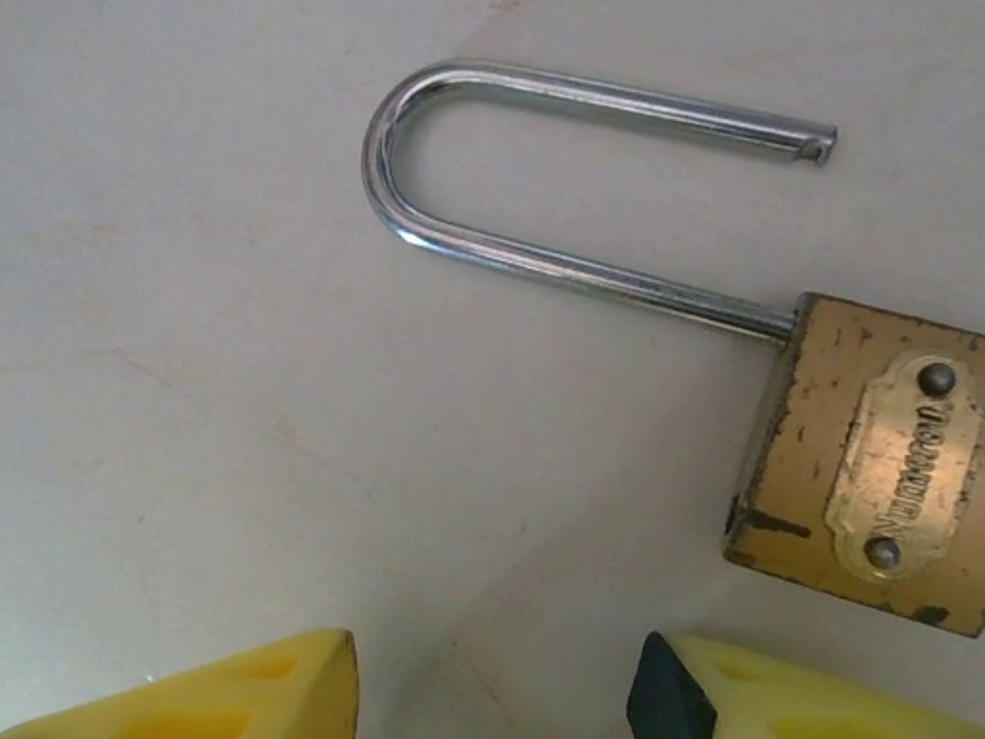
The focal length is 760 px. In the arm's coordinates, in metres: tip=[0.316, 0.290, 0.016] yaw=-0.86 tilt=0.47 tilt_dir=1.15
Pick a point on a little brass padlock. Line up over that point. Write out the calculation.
Little brass padlock: pixel (895, 476)
Spot straight below the gripper: (512, 660)
Gap right in the picture ≈ 0.041 m
Gap up in the picture ≈ 0.027 m
Picture right, in the arm's axes = (cos(yaw), sin(yaw)) = (cos(-0.86), sin(-0.86)) = (0.652, -0.758)
Picture up, in the arm's axes = (-sin(yaw), cos(yaw)) = (0.758, 0.652)
Move = gap right * picture right + gap up * picture up = 0.041 * (0.652, -0.758) + 0.027 * (0.758, 0.652) = (0.047, -0.013) m
New position = tip + move = (0.316, 0.290) + (0.047, -0.013) = (0.363, 0.277) m
Length of the move = sqrt(0.047^2 + (-0.013)^2) = 0.049 m
Lined up to begin with (within 0.02 m)? 0.049 >= 0.02, so no
